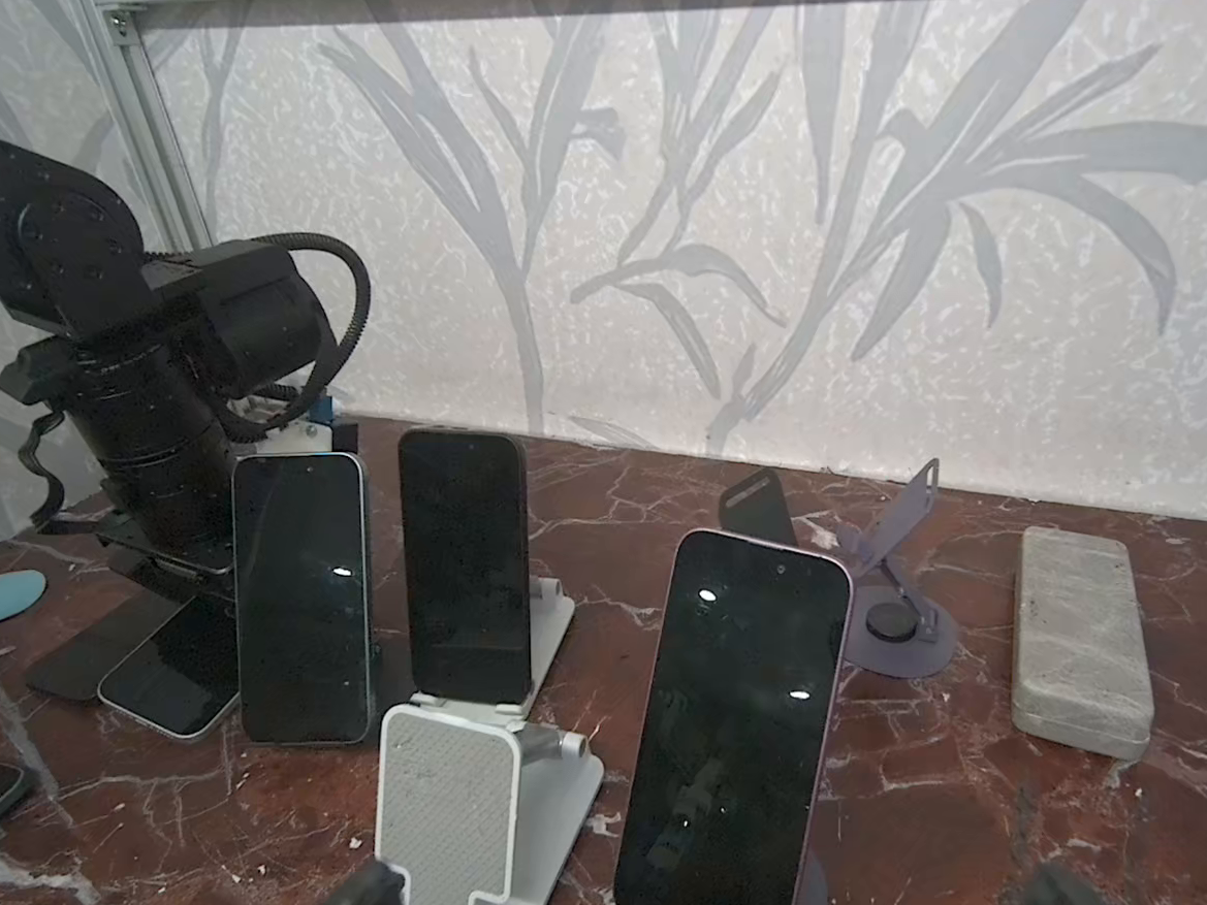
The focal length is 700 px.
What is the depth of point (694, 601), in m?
0.270
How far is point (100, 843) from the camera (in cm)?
35.3
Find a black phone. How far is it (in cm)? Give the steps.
Pixel: (759, 602)
Endpoints: (641, 738), (819, 771)
Apparent span = √((819 − 641)² + (771 − 738)²) = 181 px
True span ≈ 6.9 cm
Depth = focal length × true span ÷ apparent span = 700 × 6.9 ÷ 181 = 26.7 cm
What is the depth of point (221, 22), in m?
0.659
